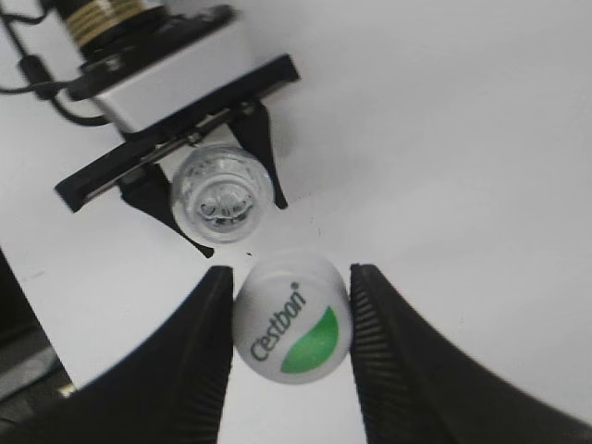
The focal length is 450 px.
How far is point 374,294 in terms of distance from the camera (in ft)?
0.324

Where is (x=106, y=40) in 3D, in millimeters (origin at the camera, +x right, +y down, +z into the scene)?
(-101, -87, 241)

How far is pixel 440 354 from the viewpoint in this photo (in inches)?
3.06

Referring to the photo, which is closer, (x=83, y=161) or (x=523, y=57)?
(x=83, y=161)

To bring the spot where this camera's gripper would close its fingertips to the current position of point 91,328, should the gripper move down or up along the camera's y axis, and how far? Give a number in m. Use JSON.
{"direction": "down", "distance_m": 0.070}

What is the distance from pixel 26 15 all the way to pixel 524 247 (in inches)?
17.19

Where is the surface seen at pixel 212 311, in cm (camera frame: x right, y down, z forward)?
(-1.8, 2.2, 9.3)

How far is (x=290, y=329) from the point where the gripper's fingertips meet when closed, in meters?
0.015

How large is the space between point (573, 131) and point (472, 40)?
124 millimetres

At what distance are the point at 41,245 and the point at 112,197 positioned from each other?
63mm

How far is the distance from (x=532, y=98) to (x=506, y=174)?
0.070 m

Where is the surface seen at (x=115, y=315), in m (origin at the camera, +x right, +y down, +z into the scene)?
(-0.143, 0.086, 0.356)

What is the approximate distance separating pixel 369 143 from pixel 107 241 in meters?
0.223

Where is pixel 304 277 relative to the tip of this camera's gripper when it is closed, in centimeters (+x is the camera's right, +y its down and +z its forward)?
(0.3, -0.9, -1.6)

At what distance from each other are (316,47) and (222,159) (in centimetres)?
16.2

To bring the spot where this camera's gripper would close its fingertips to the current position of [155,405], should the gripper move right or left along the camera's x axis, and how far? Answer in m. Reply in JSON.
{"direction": "left", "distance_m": 0.019}

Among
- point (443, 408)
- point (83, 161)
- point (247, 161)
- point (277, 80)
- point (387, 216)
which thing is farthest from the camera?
point (387, 216)

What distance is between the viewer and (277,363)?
0.110m

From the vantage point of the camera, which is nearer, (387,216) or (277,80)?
(277,80)

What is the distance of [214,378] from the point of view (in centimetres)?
9.6

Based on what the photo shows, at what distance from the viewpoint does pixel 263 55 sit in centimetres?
36.2

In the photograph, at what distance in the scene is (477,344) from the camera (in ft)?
1.325

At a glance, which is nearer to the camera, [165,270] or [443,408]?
[443,408]

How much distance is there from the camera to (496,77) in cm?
39.3

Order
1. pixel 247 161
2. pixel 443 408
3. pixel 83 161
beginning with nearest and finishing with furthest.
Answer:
pixel 443 408, pixel 247 161, pixel 83 161

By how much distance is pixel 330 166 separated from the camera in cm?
37.6

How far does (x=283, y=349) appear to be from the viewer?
108 millimetres
